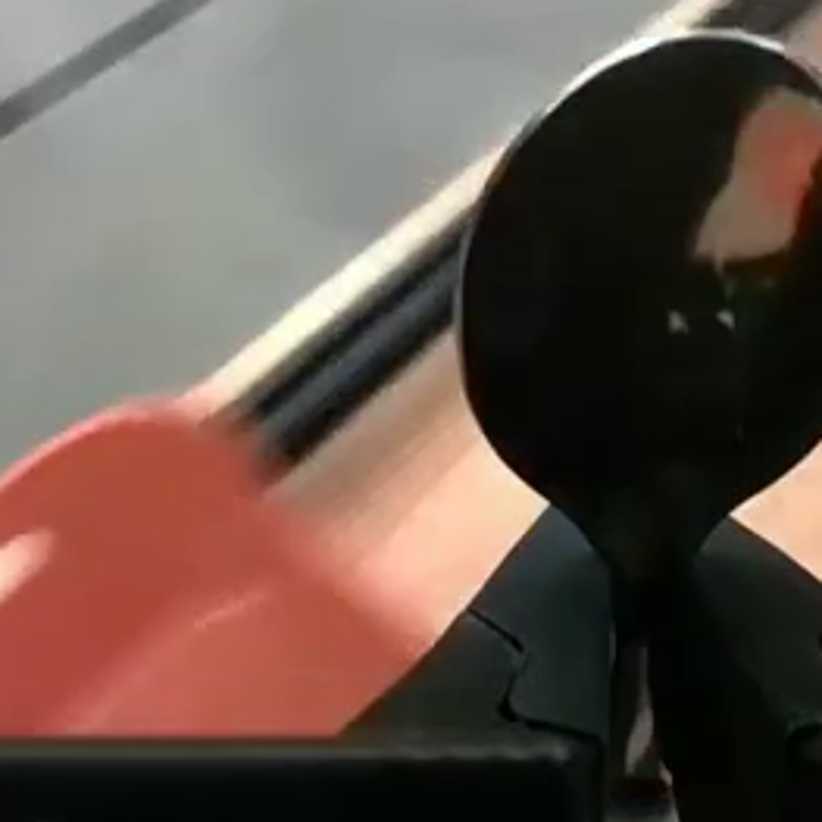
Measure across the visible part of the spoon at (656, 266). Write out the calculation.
Physical span ≈ 3.5 cm
Endpoints: (528, 125), (816, 442)
Span in pixels = √((816 − 528)² + (442 − 125)²) = 428 px
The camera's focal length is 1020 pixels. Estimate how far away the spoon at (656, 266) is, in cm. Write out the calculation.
Distance from the camera = focal length × physical span / span in pixels = 1020 × 3.5 / 428 = 8.3 cm
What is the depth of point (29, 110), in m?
1.71
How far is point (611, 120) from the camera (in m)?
0.08
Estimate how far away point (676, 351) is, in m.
0.08
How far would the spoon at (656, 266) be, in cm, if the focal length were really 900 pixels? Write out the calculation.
Distance from the camera = focal length × physical span / span in pixels = 900 × 3.5 / 428 = 7.4 cm
